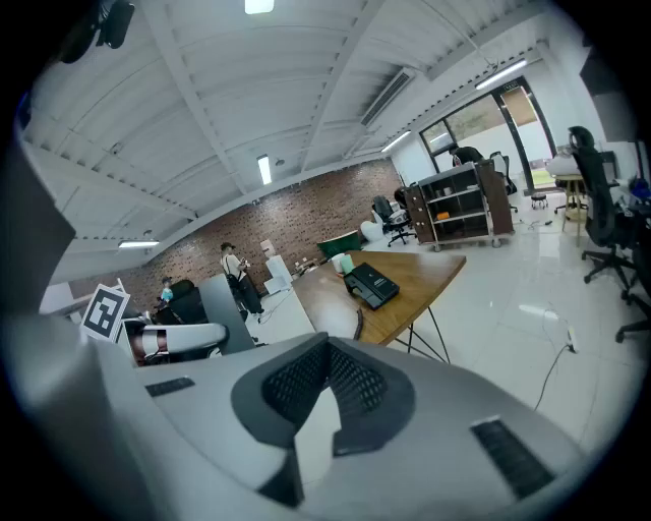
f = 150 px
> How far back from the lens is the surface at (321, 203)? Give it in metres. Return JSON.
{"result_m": 4.025}
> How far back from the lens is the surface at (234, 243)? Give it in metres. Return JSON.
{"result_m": 3.456}
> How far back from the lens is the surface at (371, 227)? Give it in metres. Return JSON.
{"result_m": 3.993}
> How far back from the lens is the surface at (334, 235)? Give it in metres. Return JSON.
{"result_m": 4.188}
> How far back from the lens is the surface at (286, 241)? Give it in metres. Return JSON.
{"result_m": 3.829}
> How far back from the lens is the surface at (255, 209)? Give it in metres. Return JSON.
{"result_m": 3.553}
